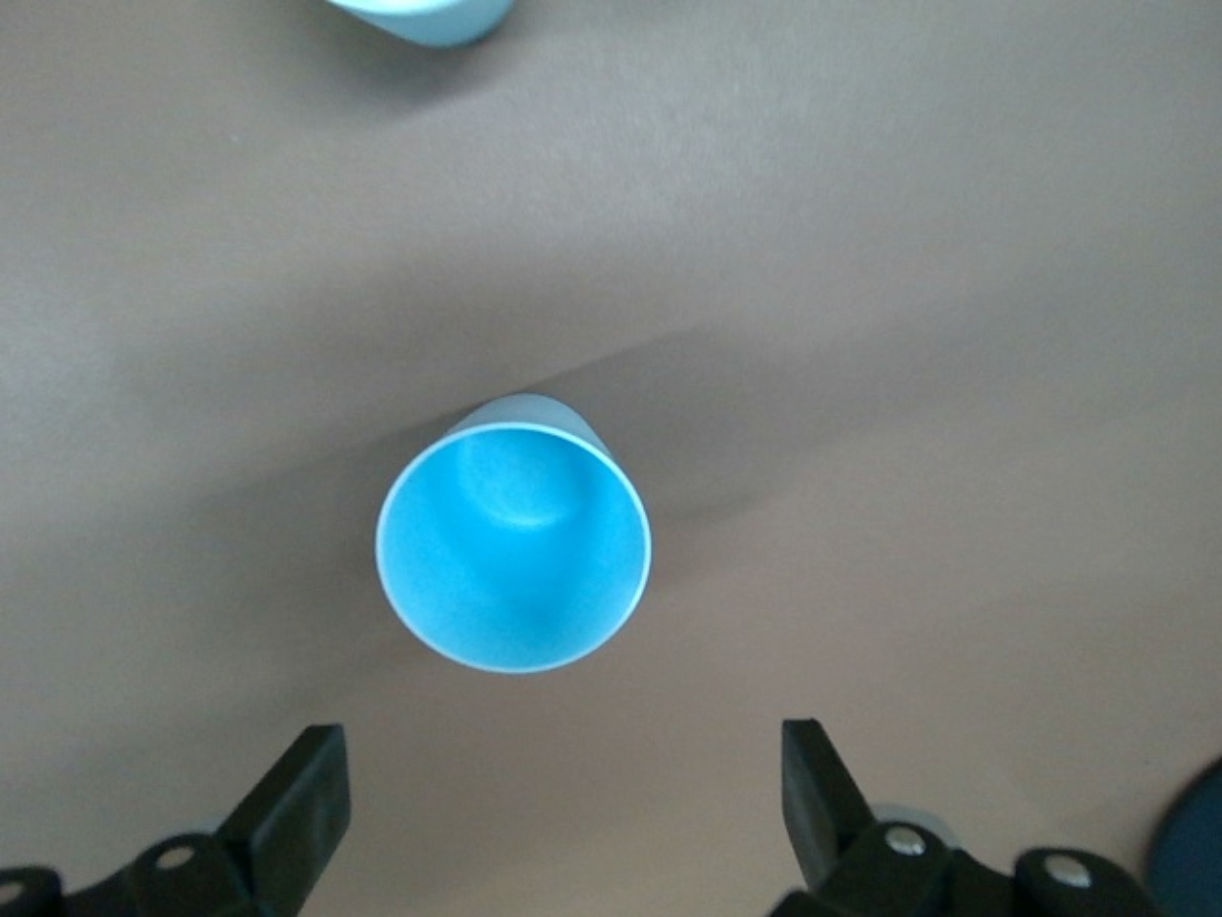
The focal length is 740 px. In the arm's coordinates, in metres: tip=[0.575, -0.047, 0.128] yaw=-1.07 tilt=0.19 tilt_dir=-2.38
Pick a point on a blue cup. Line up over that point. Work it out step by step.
Blue cup: pixel (516, 543)
Spot straight below the gripper: (567, 540)
Gap right in the picture ~ -0.019 m
Gap up in the picture ~ -0.006 m
Picture right, in the arm's axes = (cos(yaw), sin(yaw)) = (cos(-1.07), sin(-1.07)) = (0.480, -0.877)
Picture up, in the arm's axes = (-sin(yaw), cos(yaw)) = (0.877, 0.480)
Move = gap right * picture right + gap up * picture up = -0.019 * (0.480, -0.877) + (-0.006) * (0.877, 0.480) = (-0.014, 0.014) m
Target = tip + move = (0.575, -0.047) + (-0.014, 0.014) = (0.561, -0.033) m
Distance to move = sqrt((-0.014)**2 + 0.014**2) = 0.01980 m
Lined up to begin with (within 0.02 m)? 0.01980 < 0.02, so yes
